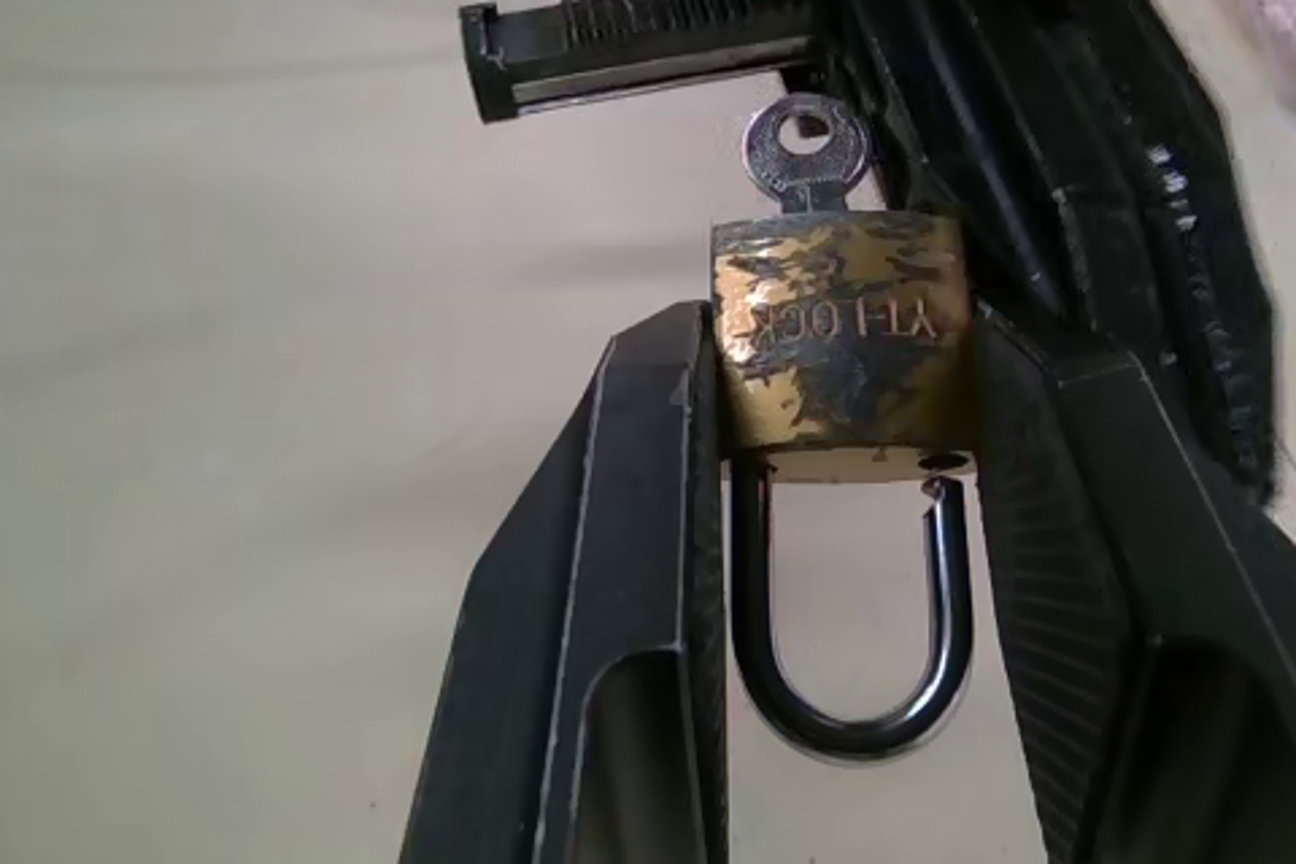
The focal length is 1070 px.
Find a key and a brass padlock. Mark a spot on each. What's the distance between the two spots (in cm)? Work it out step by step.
Key: at (797, 149), depth ~ 10.5 cm
Brass padlock: at (838, 346), depth ~ 9.2 cm
Offset in the image plane ~ 1.9 cm
Depth offset = 10.5 - 9.2 = 1.3 cm
Straight-line distance = sqrt(offset in the image plane**2 + depth offset**2) = sqrt(1.9**2 + 1.3**2) = 2.3 cm
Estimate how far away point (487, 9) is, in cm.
12.8
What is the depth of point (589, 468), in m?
0.072
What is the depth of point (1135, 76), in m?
0.107
